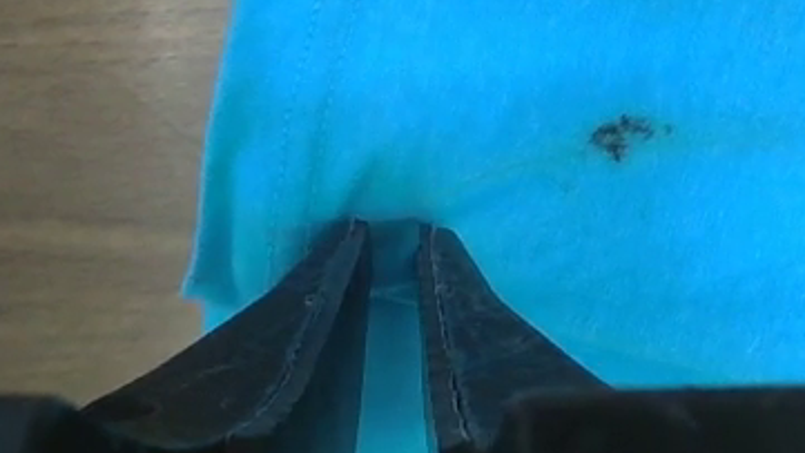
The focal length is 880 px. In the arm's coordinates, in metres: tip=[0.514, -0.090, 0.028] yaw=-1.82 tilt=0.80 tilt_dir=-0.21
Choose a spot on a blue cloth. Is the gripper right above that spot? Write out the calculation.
Blue cloth: at (728, 161)
Where the gripper would land: (391, 240)
Offset right in the image ≈ 0.056 m
Offset up in the image ≈ 0.013 m
Image right, in the arm's axes = (cos(yaw), sin(yaw)) = (cos(-1.82), sin(-1.82)) = (-0.247, -0.969)
Image up, in the arm's axes = (-sin(yaw), cos(yaw)) = (0.969, -0.247)
Move = offset right × image right + offset up × image up = 0.056 × (-0.247, -0.969) + 0.013 × (0.969, -0.247) = (-0.001, -0.057) m
Goal = tip + move = (0.514, -0.090) + (-0.001, -0.057) = (0.513, -0.147) m
Length of the move = √((-0.001)² + (-0.057)²) = 0.057 m
Lined up (within 0.02 m)? 0.057 ≥ 0.02, so no
